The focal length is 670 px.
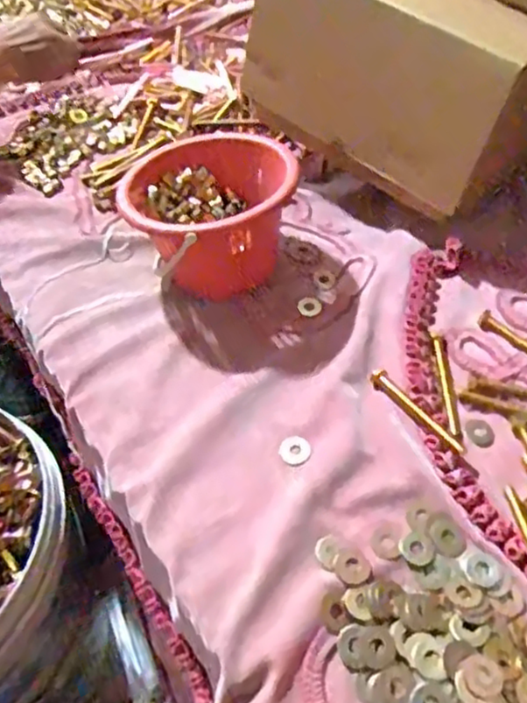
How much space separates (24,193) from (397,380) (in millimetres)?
521

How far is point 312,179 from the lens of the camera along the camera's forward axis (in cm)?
84.8

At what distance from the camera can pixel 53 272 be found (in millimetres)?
722

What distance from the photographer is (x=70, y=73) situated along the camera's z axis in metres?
0.95

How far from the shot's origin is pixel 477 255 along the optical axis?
69.7 cm

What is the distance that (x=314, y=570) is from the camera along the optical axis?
1.661 feet

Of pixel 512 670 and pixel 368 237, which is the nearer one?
pixel 512 670

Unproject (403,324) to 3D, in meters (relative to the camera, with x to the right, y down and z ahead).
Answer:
(0.134, -0.027, 0.642)

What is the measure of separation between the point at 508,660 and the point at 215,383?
30.4 cm

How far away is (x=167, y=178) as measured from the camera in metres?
0.69

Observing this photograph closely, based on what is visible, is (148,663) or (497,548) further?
(148,663)

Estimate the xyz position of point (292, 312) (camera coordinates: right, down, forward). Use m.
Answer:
(0.029, -0.041, 0.668)

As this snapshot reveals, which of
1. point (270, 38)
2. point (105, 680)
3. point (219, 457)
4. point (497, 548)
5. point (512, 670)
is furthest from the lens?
point (105, 680)

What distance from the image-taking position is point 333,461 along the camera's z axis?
0.56 m

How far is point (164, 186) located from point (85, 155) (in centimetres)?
23.0

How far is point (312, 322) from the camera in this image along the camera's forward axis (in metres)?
0.66

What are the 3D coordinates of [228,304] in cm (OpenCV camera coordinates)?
(-3.4, -4.8, 65.6)

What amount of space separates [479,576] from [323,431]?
0.519ft

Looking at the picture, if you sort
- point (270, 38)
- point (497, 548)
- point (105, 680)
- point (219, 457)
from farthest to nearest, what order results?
1. point (105, 680)
2. point (270, 38)
3. point (219, 457)
4. point (497, 548)

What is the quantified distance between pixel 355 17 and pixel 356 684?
2.028ft

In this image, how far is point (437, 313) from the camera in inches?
25.69

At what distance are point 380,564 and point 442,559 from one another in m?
0.05

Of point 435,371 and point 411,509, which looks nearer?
point 411,509
